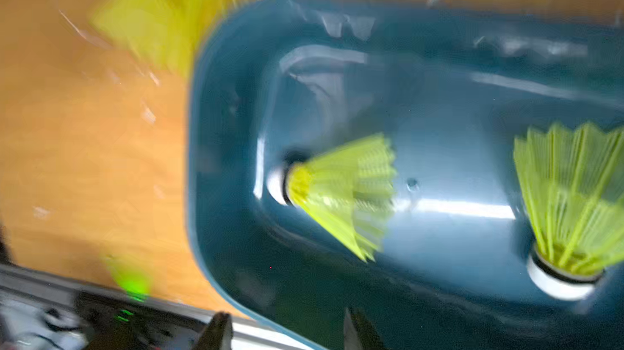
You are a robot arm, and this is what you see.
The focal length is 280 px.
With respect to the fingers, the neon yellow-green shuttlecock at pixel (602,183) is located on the right.
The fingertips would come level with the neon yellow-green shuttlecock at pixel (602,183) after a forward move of two inches.
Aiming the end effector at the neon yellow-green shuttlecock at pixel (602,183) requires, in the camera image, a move up.
